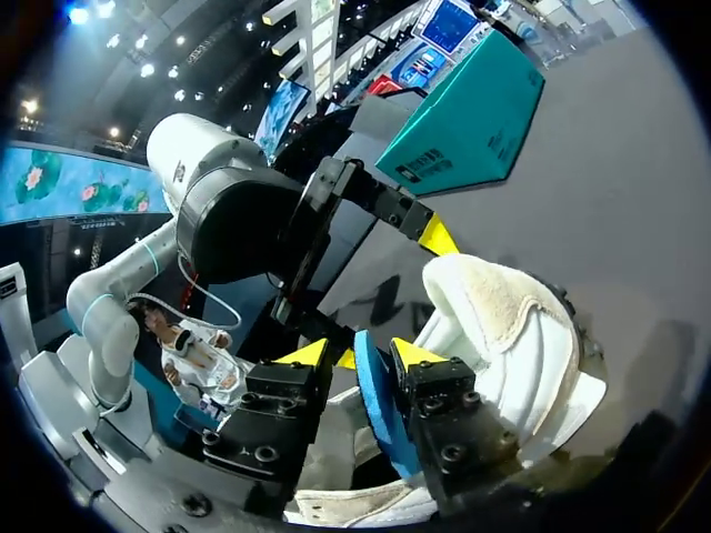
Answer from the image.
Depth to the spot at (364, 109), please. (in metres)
0.630 m
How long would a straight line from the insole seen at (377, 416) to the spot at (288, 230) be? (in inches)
5.0 in
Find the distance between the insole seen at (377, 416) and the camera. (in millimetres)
73 mm
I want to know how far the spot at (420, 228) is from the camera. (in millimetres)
131 mm
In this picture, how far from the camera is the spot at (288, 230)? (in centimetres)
15.6 cm
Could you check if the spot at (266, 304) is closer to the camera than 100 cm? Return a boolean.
False
